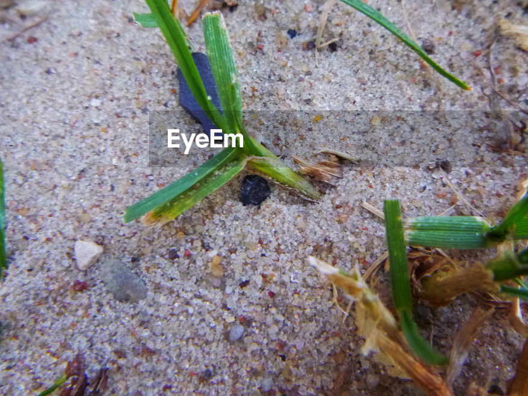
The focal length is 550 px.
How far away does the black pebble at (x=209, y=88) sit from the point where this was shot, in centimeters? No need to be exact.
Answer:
About 11 cm from the camera.
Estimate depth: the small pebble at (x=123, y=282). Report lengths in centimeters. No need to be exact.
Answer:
It's about 9 cm away.
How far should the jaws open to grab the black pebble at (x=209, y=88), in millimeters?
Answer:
Something like 7 mm.
